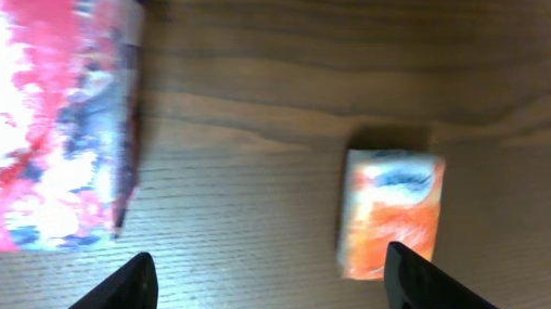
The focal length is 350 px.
sideways offset the orange bar wrapper at pixel (393, 181) vs gripper
Answer: Right by 7.4 cm.
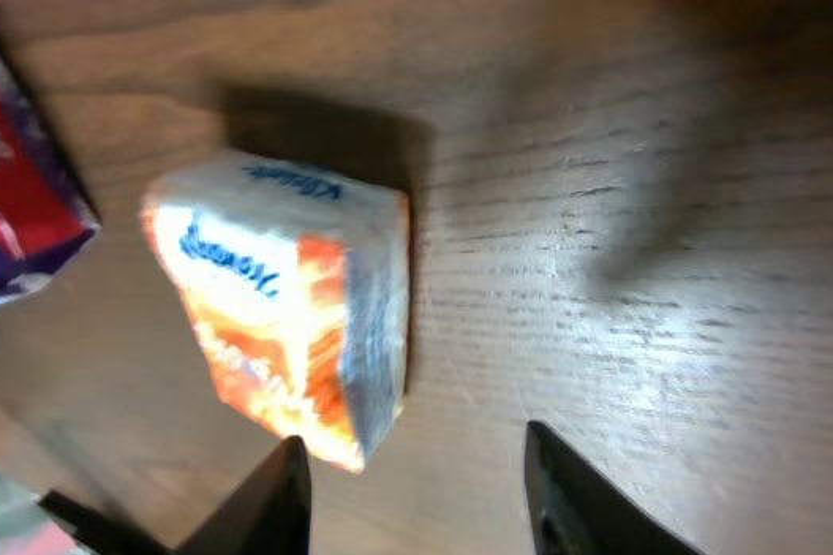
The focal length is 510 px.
sideways offset the orange bar wrapper at pixel (277, 237) vs gripper
Answer: Left by 2.1 cm.
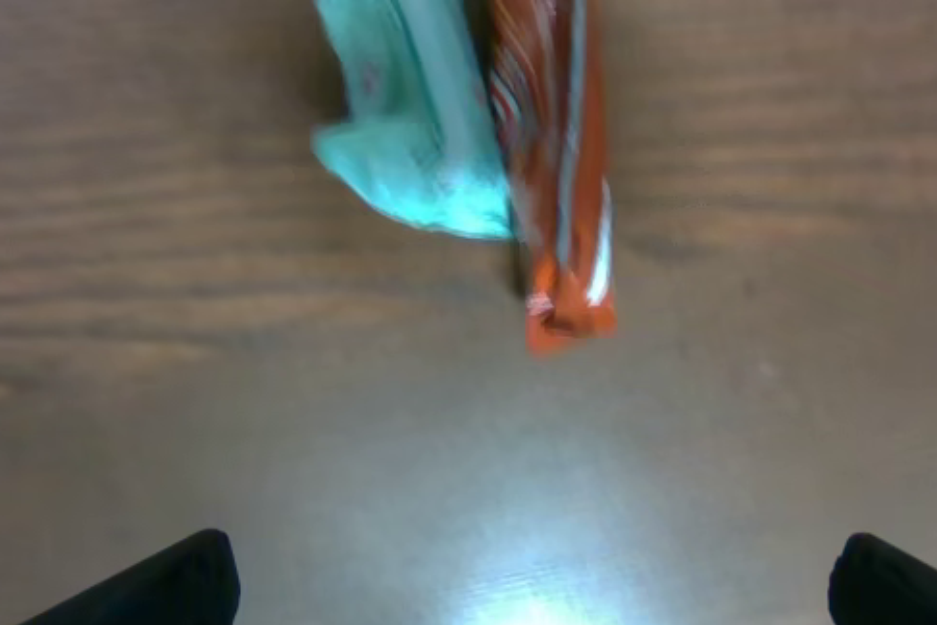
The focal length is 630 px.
sideways offset the pale green packet at pixel (412, 152) vs gripper
Answer: Left by 3.7 cm.
